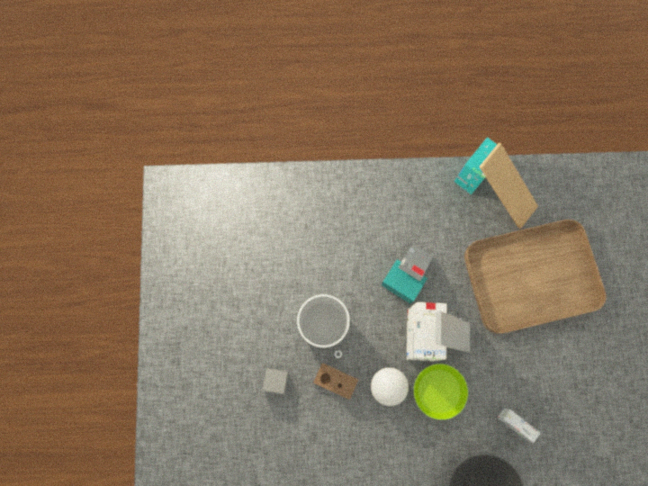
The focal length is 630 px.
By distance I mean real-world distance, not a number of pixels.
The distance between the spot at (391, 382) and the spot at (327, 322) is 16.9 centimetres.
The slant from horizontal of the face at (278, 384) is 0 degrees.
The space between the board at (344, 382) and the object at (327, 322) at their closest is 2.8 centimetres.
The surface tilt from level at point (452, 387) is 0 degrees.
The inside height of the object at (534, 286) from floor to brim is 2.1 centimetres.
